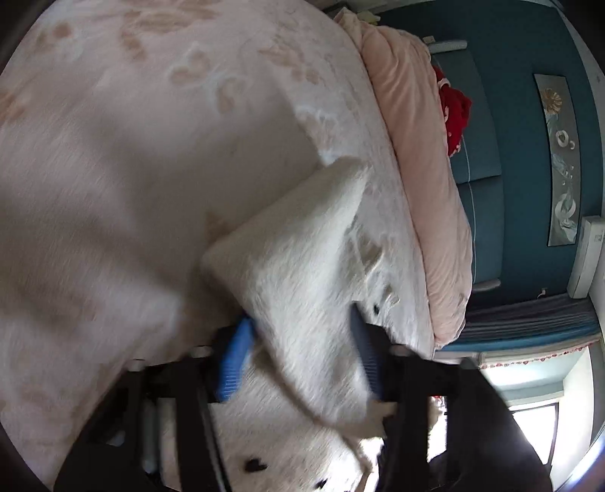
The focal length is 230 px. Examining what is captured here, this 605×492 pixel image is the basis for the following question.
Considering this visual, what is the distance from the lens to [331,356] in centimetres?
19.4

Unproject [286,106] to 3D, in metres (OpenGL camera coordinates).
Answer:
(-0.012, 0.119, -0.173)

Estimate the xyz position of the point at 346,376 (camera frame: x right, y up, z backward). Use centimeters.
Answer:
(4.8, -13.1, -20.8)

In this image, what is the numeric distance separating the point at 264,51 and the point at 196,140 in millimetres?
126

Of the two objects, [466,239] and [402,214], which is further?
[466,239]

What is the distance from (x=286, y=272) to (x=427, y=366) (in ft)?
0.299

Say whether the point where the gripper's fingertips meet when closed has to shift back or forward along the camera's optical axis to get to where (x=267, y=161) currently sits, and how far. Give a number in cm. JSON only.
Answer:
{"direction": "forward", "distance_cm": 2.1}

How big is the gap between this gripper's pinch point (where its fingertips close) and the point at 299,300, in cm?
2.2

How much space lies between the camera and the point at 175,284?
9.5 cm

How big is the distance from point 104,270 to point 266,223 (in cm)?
8.9

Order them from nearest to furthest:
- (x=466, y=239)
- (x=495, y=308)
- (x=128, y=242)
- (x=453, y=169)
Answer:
(x=128, y=242)
(x=466, y=239)
(x=453, y=169)
(x=495, y=308)

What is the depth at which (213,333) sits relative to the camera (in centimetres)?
10.9

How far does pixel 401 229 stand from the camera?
1.632ft

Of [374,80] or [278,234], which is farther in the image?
[374,80]

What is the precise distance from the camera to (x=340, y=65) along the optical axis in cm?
30.9

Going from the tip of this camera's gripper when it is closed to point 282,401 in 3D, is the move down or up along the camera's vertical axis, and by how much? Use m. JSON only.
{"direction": "down", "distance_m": 0.079}

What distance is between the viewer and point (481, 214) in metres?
1.275

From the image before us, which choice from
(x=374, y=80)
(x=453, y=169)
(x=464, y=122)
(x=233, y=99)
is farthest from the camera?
(x=453, y=169)

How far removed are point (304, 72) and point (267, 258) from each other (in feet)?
0.702

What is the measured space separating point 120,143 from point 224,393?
0.111 m

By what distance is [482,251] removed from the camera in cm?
142.2

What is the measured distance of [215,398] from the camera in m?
0.068

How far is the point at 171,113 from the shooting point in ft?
0.300

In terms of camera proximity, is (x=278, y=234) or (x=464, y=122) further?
(x=464, y=122)

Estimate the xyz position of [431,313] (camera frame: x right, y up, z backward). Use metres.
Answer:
(0.696, -0.354, -1.058)

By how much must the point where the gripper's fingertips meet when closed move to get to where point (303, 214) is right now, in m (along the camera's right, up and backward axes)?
(0.003, 0.056, -0.018)

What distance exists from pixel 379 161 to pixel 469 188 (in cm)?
130.2
